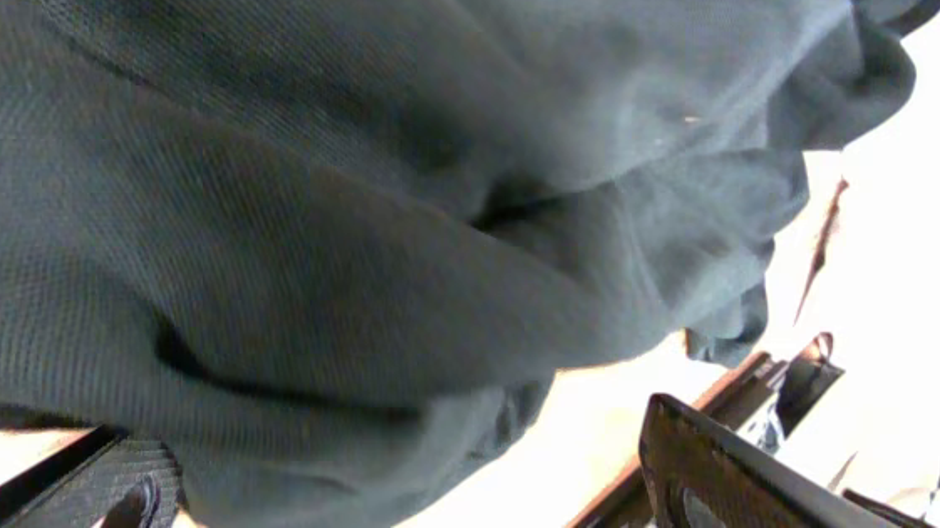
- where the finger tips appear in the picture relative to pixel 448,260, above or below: below
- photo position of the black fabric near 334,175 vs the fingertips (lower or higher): higher
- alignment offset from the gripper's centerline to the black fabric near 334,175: 1.2 centimetres to the left and 4.2 centimetres up
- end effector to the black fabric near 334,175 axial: 1.1 centimetres
